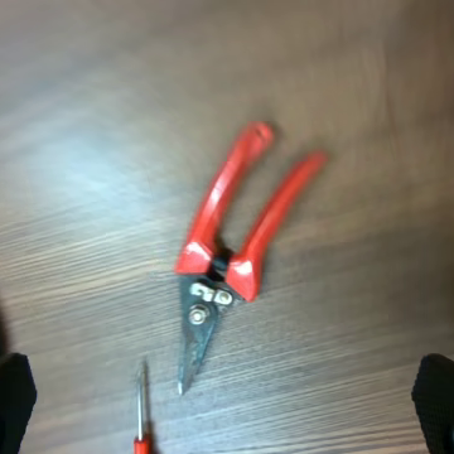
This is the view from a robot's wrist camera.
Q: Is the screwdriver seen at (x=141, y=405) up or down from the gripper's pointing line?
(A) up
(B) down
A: B
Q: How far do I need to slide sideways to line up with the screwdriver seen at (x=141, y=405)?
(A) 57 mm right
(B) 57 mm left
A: B
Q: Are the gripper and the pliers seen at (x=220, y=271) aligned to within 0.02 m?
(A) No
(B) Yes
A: A
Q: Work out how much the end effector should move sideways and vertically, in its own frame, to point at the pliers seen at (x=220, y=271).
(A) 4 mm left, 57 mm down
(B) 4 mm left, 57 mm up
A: A
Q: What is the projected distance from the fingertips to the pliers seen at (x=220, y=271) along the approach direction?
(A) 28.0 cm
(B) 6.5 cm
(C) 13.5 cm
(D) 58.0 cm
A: C
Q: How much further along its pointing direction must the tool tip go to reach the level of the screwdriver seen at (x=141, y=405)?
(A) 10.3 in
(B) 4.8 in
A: B
